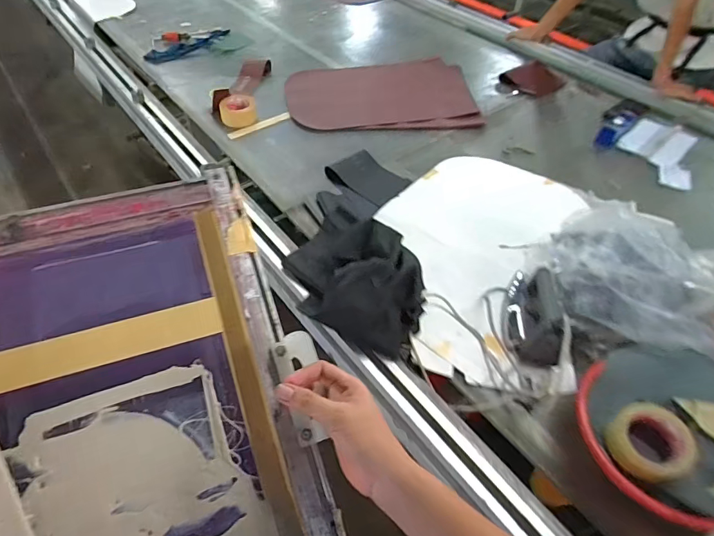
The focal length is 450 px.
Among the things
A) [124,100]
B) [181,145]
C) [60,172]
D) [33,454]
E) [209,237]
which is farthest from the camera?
[60,172]

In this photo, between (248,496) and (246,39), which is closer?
(248,496)

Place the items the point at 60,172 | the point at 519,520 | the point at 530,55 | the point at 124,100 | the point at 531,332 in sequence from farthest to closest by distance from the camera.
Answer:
the point at 60,172, the point at 530,55, the point at 124,100, the point at 531,332, the point at 519,520

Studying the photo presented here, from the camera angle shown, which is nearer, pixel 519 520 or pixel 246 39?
pixel 519 520

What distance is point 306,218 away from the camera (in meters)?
1.099

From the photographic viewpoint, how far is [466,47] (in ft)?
5.890

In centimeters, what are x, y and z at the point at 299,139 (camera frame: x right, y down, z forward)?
(-17.4, -38.0, 131.1)

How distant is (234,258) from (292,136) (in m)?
0.848

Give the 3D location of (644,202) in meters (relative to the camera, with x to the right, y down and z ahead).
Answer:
(0.824, -0.189, 1.362)

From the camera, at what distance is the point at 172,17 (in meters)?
1.762

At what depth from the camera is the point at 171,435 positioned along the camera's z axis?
0.479m

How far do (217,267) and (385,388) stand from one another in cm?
40.2

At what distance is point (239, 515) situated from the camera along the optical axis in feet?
1.530

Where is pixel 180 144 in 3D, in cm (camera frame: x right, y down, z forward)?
(-50.0, -34.9, 122.7)

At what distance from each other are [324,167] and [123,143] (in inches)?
59.96

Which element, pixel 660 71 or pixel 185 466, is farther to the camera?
pixel 660 71

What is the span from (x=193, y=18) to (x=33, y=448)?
181.9cm

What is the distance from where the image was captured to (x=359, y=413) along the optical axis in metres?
0.416

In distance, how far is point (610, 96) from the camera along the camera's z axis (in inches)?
57.00

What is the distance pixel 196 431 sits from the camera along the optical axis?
48.8 cm

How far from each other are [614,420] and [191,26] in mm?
1881

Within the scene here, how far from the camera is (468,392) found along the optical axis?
832mm

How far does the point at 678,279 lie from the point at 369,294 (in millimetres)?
531
